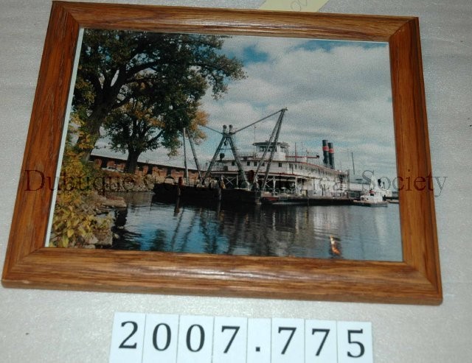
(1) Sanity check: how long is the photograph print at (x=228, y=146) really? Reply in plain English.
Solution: I make the photograph print at (x=228, y=146) about 25.0cm.
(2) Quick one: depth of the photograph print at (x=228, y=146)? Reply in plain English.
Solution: 33.3cm, roughly.
